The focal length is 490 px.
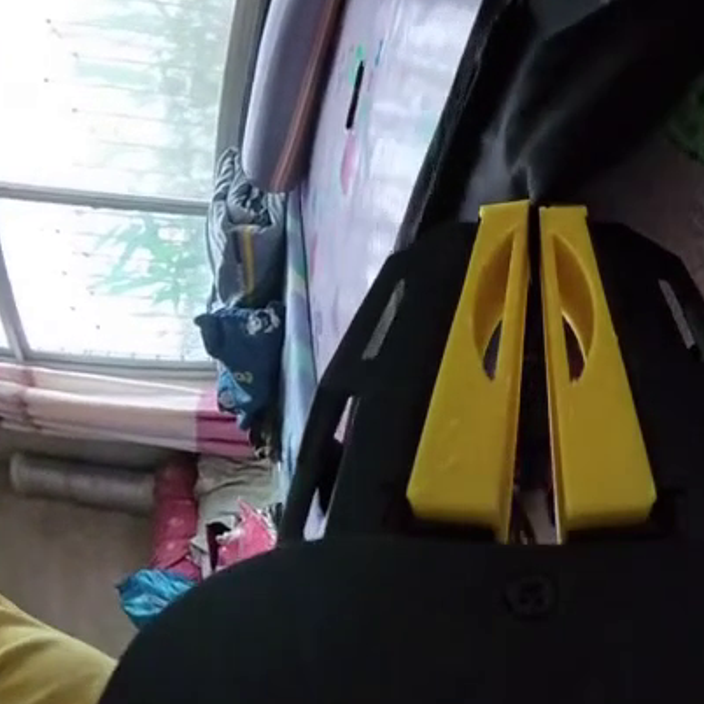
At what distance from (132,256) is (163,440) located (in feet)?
3.57

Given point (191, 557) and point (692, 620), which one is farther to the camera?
point (191, 557)

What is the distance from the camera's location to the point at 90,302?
3.13 meters

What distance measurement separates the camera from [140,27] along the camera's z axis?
206.9cm

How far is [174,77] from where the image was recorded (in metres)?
2.26

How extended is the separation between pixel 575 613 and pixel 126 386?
11.337 feet

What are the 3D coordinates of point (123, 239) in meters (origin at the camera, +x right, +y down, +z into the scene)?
(-1.395, -0.578, 2.876)

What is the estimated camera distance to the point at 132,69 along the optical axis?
7.284 ft

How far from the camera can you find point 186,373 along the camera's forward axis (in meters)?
3.40

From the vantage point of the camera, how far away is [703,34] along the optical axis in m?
0.13

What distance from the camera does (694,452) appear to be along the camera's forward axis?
5.9 cm

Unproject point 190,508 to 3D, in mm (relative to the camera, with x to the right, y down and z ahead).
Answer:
(-1086, 1032, 3258)

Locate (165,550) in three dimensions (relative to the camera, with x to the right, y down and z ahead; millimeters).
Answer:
(-1196, 1239, 3013)

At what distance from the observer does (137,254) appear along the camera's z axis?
2.95 m

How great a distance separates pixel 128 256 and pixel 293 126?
6.123ft

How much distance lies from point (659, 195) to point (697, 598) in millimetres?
188

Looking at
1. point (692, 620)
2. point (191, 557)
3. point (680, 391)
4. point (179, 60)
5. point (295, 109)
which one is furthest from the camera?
point (191, 557)

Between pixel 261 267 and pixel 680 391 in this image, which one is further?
pixel 261 267

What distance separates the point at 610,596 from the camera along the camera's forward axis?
1.87 inches

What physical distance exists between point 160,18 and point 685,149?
8.655 ft

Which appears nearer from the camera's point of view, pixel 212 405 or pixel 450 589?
pixel 450 589

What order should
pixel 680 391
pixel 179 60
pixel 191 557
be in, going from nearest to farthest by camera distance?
pixel 680 391 → pixel 179 60 → pixel 191 557

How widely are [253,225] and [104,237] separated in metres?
1.70
